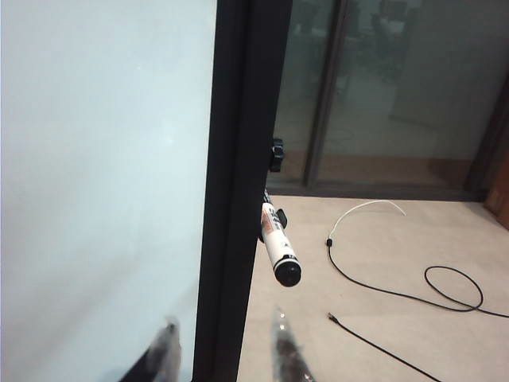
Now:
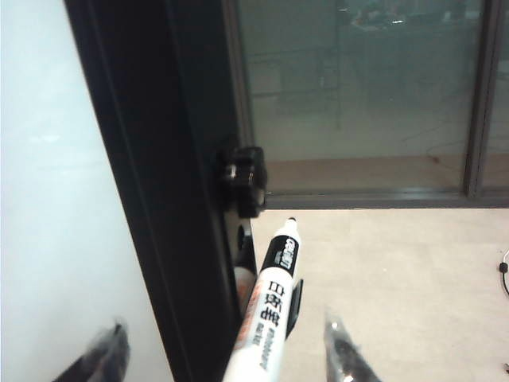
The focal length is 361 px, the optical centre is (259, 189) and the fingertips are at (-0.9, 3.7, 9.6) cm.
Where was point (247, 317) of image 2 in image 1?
[266, 221]
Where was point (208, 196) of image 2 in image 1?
[269, 160]
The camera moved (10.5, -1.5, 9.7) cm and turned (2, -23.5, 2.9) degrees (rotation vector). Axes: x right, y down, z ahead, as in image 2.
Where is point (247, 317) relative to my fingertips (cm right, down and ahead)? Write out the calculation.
Match in image 1: (266, 221)
Lens distortion: small
Corrected for the turn = (266, 221) rotated by (-2, 23.5, -2.9) degrees = (427, 233)
Parallax in x = 427 − 247 = 180 px
Pixels from centre = 427 − 259 = 168 px
Depth = (focal length × move right − pixels from centre × move ahead) ÷ parallax = (361 × 10.5 − 168 × 9.7) ÷ 180 = (3790.5 − 1629.6) ÷ 180 = 2160.9 ÷ 180 = 12.0 cm
Right of the camera = (x − centre x) × depth ÷ focal length = (247 − 259) × 12.0 ÷ 361 = -0.4 cm
Down from the camera = (y − centre y) × depth ÷ focal length = (317 − 189) × 12.0 ÷ 361 = 4.3 cm
From the fingertips = (right, down, depth) − fingertips = (-0.4, 4.3, 12.0) − (-0.9, 3.7, 9.6) = (0.5, 0.6, 2.4) cm
Between the fingers? no
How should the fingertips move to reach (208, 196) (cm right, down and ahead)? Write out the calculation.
Match in image 1: (269, 160)
Lens distortion: small
Corrected for the turn = (269, 160) rotated by (-2, 23.5, -2.9) degrees = (426, 166)
Parallax in x = 426 − 208 = 218 px
Pixels from centre = 426 − 259 = 167 px
Depth = (focal length × move right − pixels from centre × move ahead) ÷ parallax = (361 × 10.5 − 167 × 9.7) ÷ 218 = (3790.5 − 1619.9) ÷ 218 = 2170.6 ÷ 218 = 10.0 cm
Right of the camera = (x − centre x) × depth ÷ focal length = (208 − 259) × 10.0 ÷ 361 = -1.4 cm
Down from the camera = (y − centre y) × depth ÷ focal length = (196 − 189) × 10.0 ÷ 361 = 0.2 cm
From the fingertips = (right, down, depth) − fingertips = (-1.4, 0.2, 10.0) − (-0.9, 3.7, 9.6) = (-0.5, -3.5, 0.4) cm
Between the fingers? no
